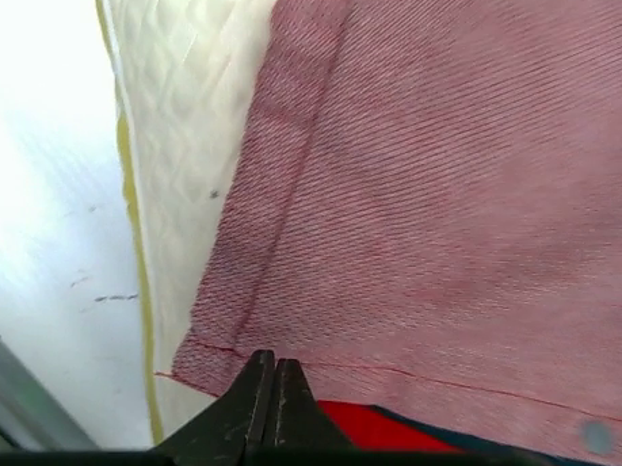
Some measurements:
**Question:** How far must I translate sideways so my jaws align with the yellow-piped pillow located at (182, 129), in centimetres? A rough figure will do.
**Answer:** left 3 cm

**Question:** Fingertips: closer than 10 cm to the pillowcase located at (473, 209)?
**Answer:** yes

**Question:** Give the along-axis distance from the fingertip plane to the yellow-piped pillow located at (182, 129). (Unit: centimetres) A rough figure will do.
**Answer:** approx. 7 cm

